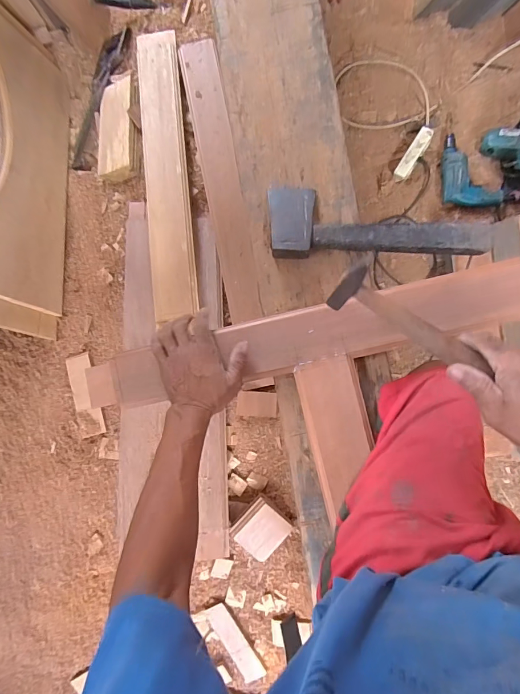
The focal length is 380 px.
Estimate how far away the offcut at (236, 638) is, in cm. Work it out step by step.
Edges: (212, 606), (258, 680)
Real size: about 17.1 cm
Size in the image = sqrt((258 - 212)^2 + (680 - 606)^2) = 87 px
Distance from the camera = focal length * real size / size in the image = 380 * 17.1 / 87 = 74.7 cm
